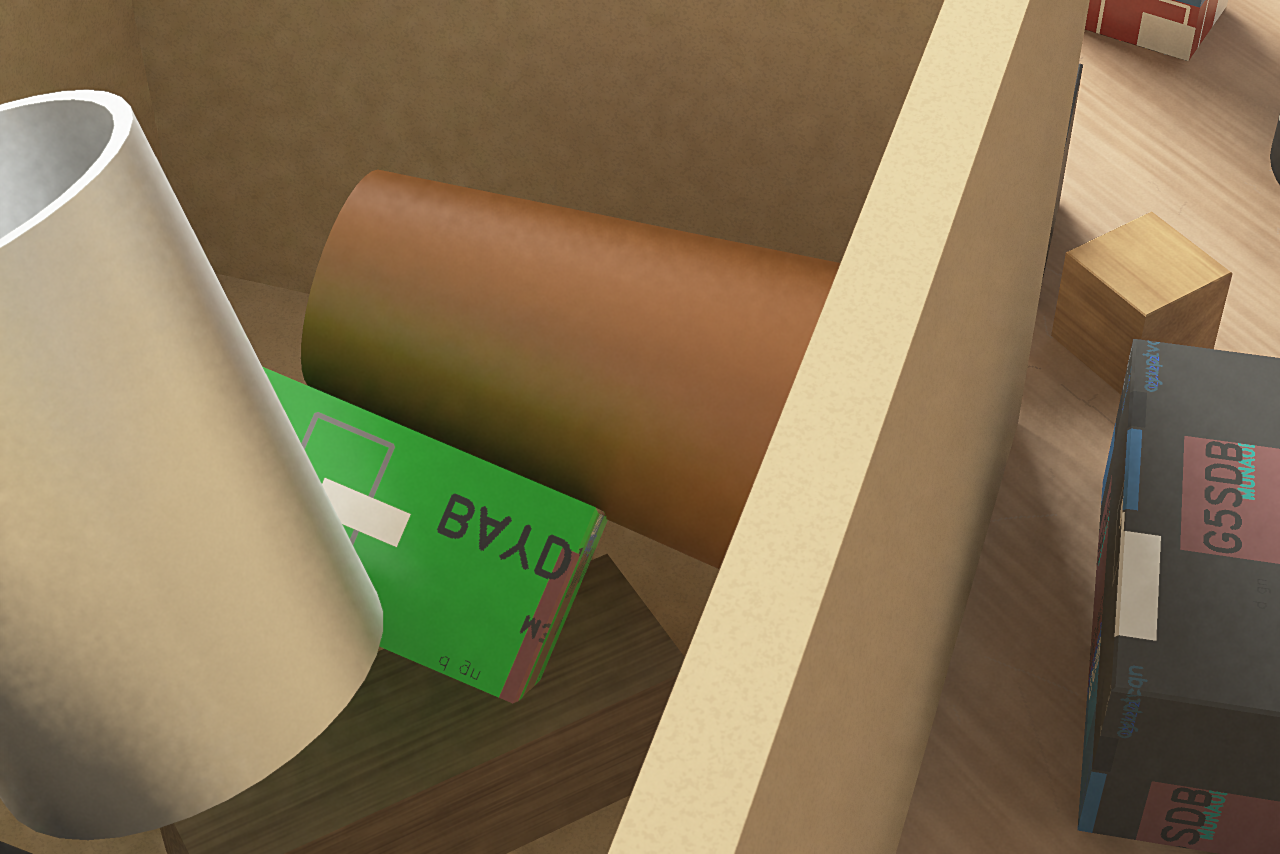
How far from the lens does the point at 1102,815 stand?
497 mm

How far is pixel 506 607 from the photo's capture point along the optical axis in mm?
418

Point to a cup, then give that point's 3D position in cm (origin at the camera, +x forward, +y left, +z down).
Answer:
[566,346], at (44.7, 1.5, -1.7)

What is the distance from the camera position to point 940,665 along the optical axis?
50.6 centimetres

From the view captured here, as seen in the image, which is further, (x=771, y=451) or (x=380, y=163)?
(x=380, y=163)

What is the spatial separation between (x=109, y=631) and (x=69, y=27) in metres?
0.257

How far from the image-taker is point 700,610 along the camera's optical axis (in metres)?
0.547

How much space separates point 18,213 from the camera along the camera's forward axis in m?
0.376

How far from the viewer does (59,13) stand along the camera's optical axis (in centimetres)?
54.2

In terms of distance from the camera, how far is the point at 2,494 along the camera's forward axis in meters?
0.322

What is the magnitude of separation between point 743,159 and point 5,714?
26.4 centimetres

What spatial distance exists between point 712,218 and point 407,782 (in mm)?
178

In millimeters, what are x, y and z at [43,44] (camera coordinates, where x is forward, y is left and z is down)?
(538, 148, -95)

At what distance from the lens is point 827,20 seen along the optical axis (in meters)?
0.511

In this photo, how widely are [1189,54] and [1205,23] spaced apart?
0.043 ft

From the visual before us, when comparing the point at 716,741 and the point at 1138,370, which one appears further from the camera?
the point at 1138,370

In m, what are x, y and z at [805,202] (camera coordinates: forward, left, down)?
(0.551, -0.042, -0.057)

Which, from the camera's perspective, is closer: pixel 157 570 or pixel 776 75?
pixel 157 570
